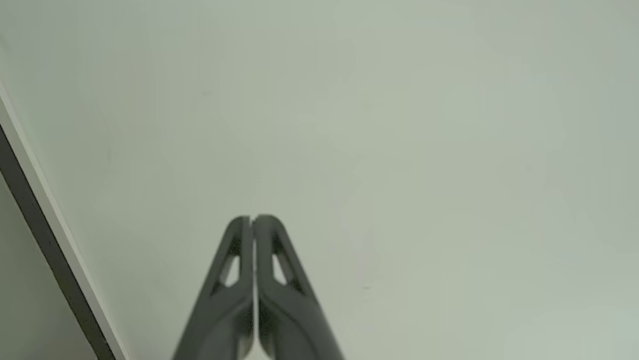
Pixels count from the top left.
Prompt: What's the depth of the wall @ 257,140 in this frame, in cm? Digits only.
Response: 66.3

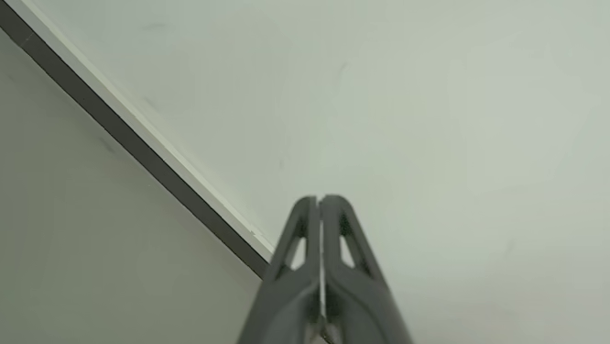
Prompt: What's the depth of pixel 534,219 in this frame, in cm? Digits only.
Response: 72.5

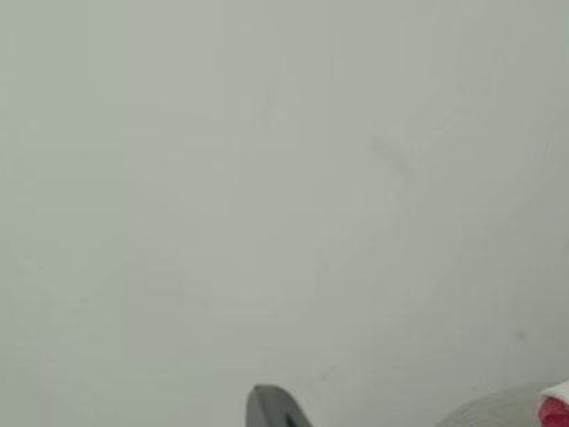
Prompt: What's the depth of pixel 526,362 in this frame, in cm? Digits only.
Response: 69.2

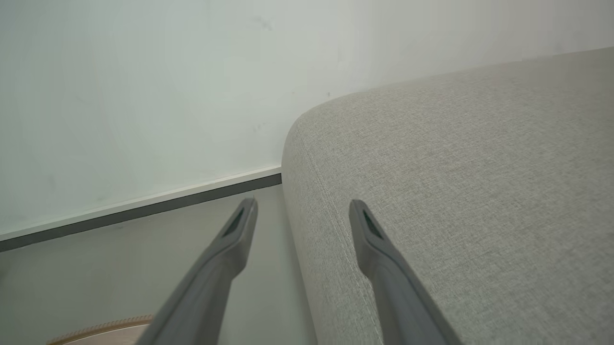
Prompt: What's the depth of the seat @ 455,192 in this frame, in cm? Digits only.
Response: 18.2

